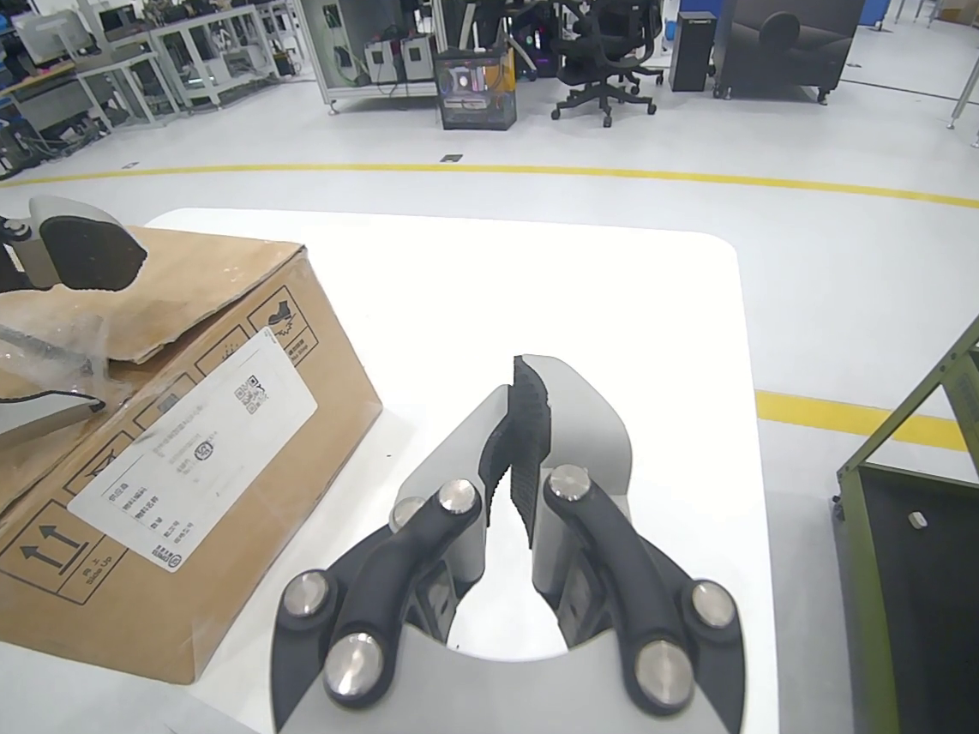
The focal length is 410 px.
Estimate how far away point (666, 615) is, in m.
0.066
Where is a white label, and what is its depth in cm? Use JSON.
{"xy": [159, 499], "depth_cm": 20.9}
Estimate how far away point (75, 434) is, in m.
0.177
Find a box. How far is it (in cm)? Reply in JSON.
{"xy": [82, 587], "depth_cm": 18.1}
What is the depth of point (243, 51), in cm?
406.8
